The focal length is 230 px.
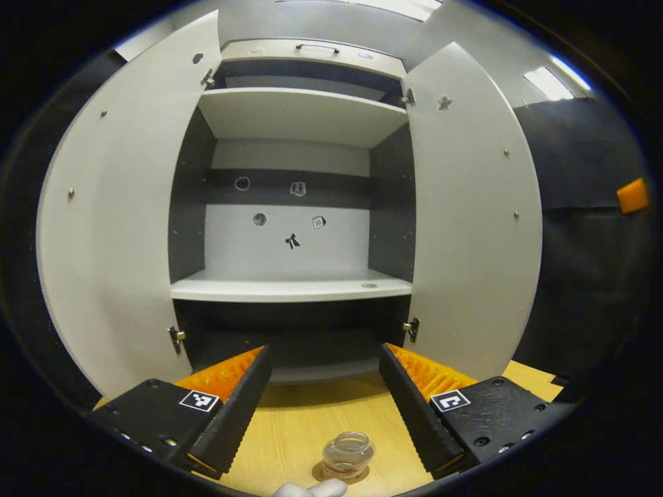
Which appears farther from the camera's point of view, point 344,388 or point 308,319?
point 308,319

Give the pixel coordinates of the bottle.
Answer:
[347, 453]

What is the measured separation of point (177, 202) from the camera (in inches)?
12.88

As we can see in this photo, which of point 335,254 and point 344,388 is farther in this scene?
point 335,254

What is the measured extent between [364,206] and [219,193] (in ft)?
1.38

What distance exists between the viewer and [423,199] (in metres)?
0.39

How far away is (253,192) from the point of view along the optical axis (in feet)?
1.82

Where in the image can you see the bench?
(301, 429)

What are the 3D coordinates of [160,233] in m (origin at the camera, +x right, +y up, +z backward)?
(-0.261, 0.027, -0.264)

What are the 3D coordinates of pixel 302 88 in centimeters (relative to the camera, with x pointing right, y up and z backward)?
(-7.8, 52.1, -46.7)

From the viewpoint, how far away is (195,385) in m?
0.07

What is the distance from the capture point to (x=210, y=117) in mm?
375

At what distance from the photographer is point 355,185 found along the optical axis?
2.084 ft

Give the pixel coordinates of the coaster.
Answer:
[329, 475]

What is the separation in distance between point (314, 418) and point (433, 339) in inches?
12.83

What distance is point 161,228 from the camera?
265 mm

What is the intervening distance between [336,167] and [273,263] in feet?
1.20

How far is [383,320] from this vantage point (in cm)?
50.7

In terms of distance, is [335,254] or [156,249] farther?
[335,254]

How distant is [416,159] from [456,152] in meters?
0.12
